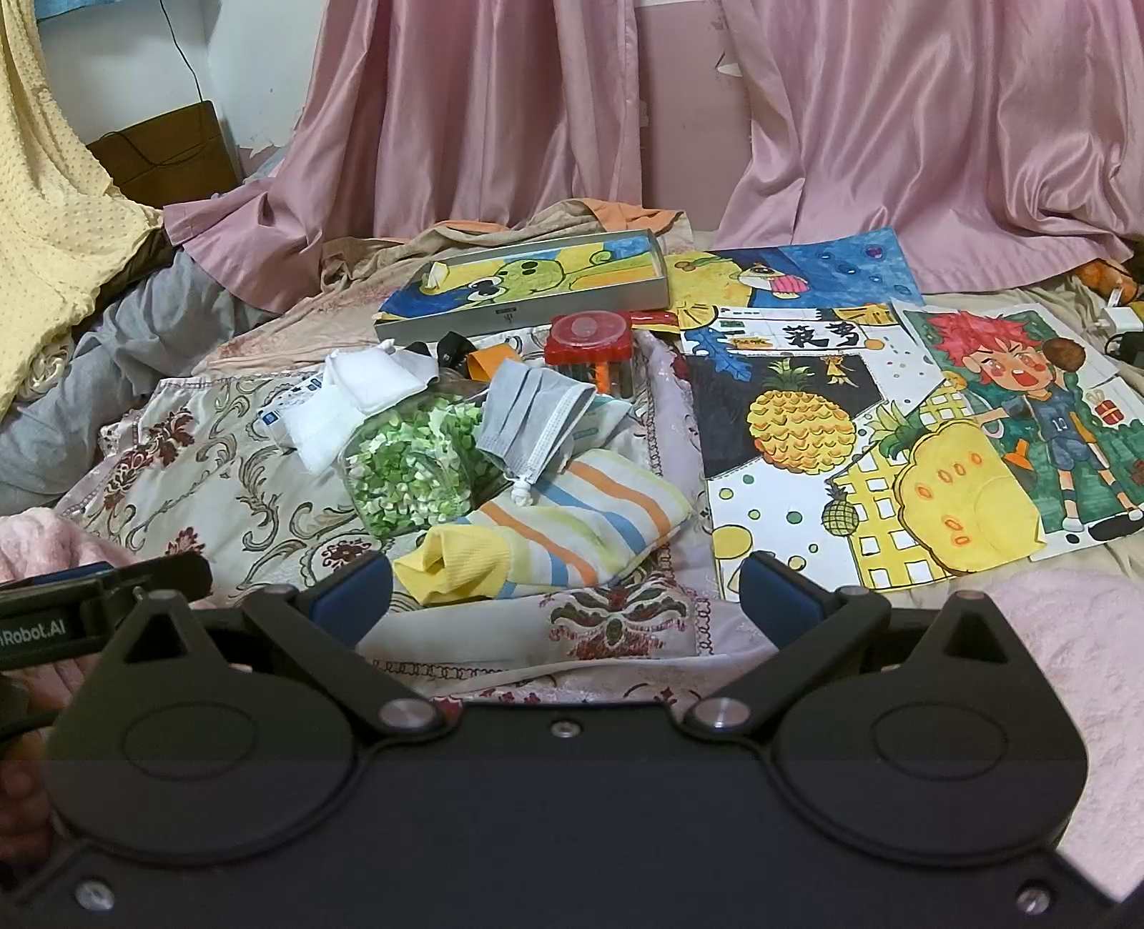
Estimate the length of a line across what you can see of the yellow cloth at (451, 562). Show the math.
True size ≈ 5.6 cm
Edges: (447, 524), (455, 601)
Apparent size = √((455 - 447)² + (601 - 524)²) = 77 px
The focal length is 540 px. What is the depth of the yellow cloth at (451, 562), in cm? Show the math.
Distance from the camera = focal length · true size / apparent size = 540 · 5.6 / 77 = 39.3 cm
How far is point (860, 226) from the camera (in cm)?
73.1
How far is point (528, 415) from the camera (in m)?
0.467
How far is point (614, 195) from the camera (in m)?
0.873
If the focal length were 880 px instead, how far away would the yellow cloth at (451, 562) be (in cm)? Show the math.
Distance from the camera = focal length · true size / apparent size = 880 · 5.6 / 77 = 64.0 cm
